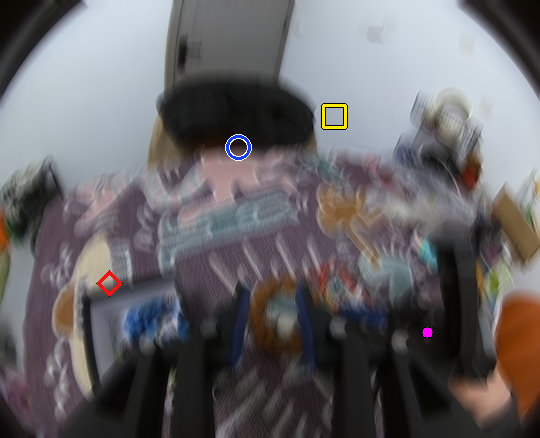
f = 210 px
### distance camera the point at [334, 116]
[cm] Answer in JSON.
{"value_cm": 103.9}

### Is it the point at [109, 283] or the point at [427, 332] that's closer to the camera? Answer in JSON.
{"value": "point at [427, 332]"}

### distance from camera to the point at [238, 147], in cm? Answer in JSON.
{"value_cm": 61.4}

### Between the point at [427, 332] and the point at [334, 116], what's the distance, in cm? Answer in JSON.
{"value_cm": 122.1}

